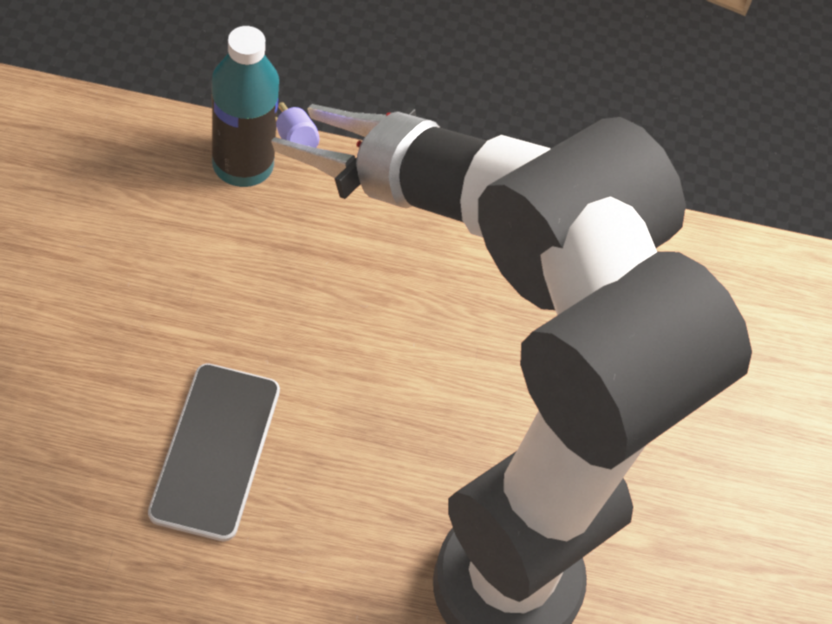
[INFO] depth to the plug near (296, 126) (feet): 3.6
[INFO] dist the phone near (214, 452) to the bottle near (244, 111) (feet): 1.0
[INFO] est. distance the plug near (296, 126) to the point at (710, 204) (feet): 5.3
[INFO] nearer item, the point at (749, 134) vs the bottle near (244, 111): bottle near (244, 111)
